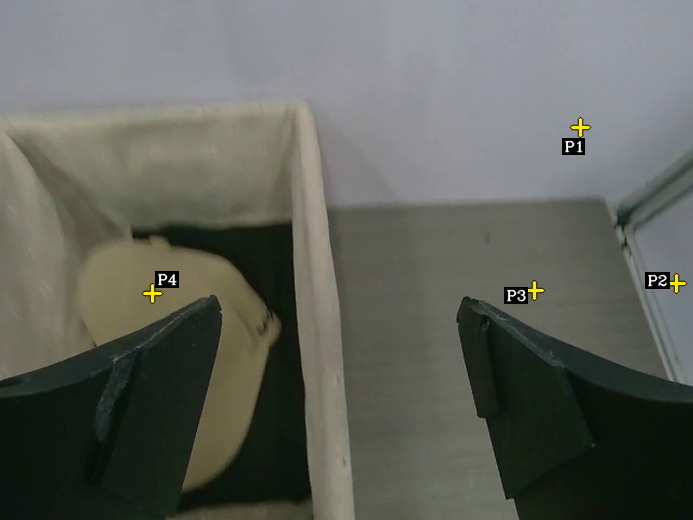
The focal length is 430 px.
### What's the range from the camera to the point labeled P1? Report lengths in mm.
421 mm

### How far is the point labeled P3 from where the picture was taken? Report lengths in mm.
499 mm

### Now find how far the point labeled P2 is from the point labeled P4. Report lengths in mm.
587 mm

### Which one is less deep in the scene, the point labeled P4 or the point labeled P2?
The point labeled P4

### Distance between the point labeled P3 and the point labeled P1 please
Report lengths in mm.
187 mm

